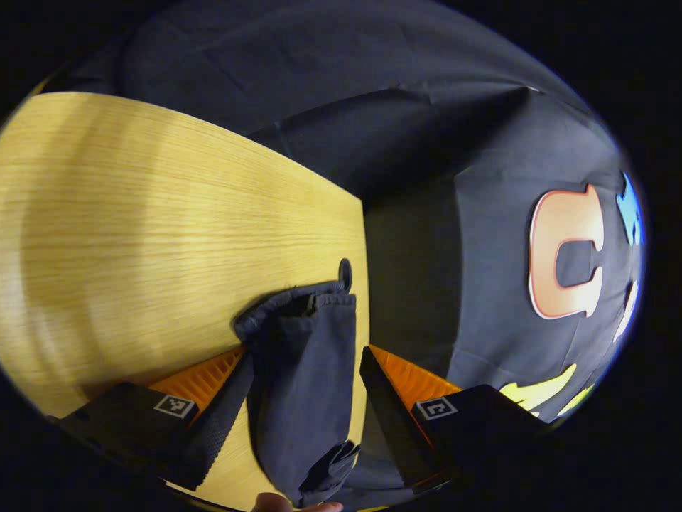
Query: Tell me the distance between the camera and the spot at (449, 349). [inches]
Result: 14.1
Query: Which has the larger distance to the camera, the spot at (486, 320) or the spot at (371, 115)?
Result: spot at (371, 115)
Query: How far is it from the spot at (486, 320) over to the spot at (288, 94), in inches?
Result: 25.2
